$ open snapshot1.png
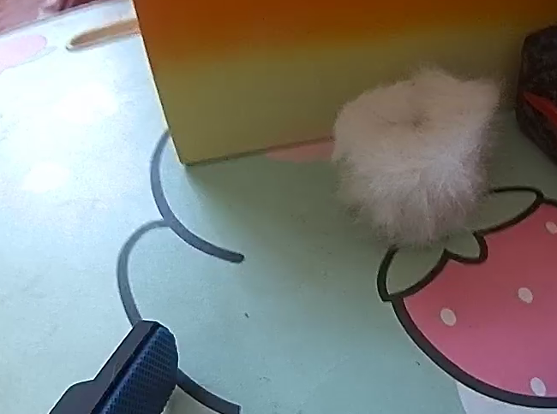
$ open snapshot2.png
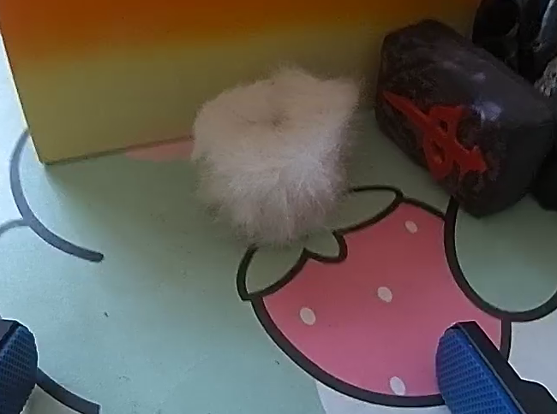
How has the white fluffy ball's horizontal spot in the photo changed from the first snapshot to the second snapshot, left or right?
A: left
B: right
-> A
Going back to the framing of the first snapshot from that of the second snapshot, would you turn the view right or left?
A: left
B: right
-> A
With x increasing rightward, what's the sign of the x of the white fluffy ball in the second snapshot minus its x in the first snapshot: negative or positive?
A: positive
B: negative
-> B
